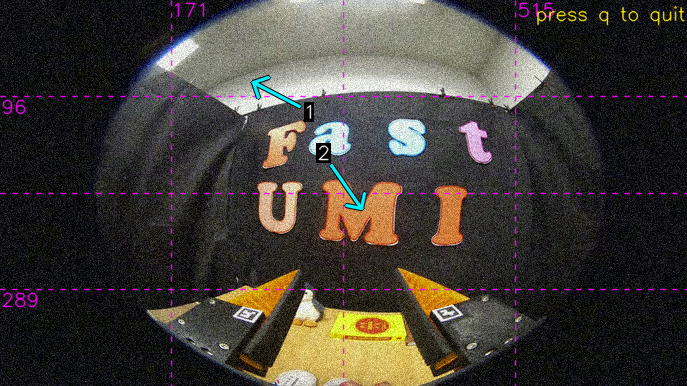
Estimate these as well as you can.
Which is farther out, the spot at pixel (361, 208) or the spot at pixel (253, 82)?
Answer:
The spot at pixel (253, 82).
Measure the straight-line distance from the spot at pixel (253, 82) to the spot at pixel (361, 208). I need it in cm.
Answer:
About 186.1 cm.
